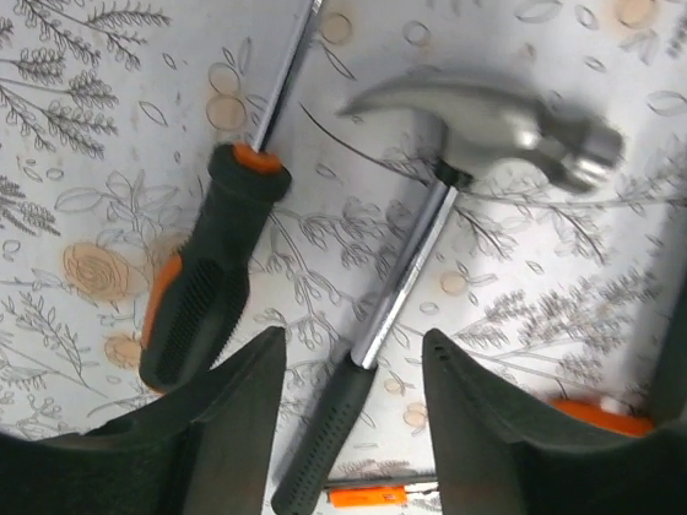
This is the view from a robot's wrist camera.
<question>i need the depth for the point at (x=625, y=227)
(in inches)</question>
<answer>About 5.8 in.</answer>
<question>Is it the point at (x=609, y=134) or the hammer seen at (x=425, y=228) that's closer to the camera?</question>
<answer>The point at (x=609, y=134).</answer>
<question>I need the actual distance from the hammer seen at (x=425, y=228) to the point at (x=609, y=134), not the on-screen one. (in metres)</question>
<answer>About 0.058 m.</answer>
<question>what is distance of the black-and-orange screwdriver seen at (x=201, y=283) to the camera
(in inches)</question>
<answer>About 5.9 in.</answer>
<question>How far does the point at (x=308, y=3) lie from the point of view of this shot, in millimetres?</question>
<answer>About 132 mm.</answer>
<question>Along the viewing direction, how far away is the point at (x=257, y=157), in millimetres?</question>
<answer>About 140 mm.</answer>
